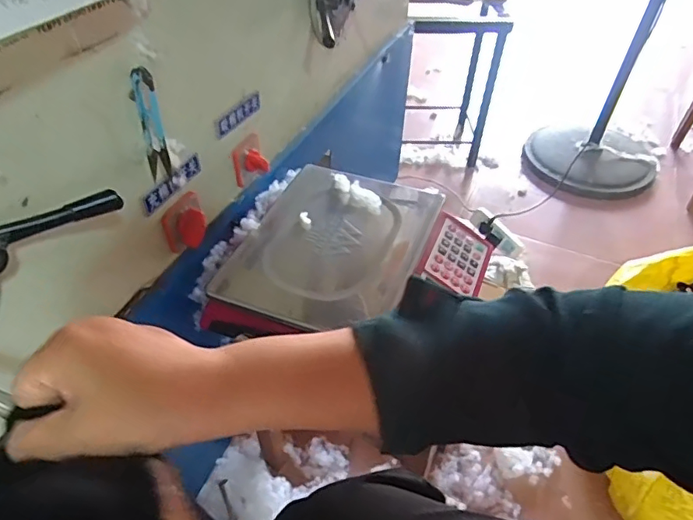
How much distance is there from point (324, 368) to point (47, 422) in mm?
138

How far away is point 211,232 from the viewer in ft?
2.37

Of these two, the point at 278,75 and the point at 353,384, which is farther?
the point at 278,75

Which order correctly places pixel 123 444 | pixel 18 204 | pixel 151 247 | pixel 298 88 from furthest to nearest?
pixel 298 88 → pixel 151 247 → pixel 18 204 → pixel 123 444

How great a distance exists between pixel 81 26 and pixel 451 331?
0.40 metres

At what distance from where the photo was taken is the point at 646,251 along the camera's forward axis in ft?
5.27

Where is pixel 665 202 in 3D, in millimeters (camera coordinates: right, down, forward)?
(993, -181, 1635)

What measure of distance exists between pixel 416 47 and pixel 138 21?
1.77 meters

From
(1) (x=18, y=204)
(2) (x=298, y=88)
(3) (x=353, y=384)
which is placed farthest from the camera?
(2) (x=298, y=88)

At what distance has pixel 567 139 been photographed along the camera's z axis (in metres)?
1.76

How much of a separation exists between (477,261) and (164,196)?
0.43 meters

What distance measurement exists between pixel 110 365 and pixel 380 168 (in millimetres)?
1449

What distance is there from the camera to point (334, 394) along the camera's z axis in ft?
0.92

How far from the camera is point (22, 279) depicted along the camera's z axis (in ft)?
1.52

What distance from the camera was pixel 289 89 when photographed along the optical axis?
33.98 inches

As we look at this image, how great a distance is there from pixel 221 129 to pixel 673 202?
153.0 centimetres

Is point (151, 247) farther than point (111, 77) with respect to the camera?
Yes

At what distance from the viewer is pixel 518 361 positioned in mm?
288

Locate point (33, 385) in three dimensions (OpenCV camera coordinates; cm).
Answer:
(-15.8, 6.4, 26.5)

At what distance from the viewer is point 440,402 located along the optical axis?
303mm

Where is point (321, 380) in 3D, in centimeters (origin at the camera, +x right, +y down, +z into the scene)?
(-1.3, 6.5, 28.1)

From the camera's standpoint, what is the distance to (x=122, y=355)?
0.867 feet

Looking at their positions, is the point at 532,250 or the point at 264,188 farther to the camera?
the point at 532,250
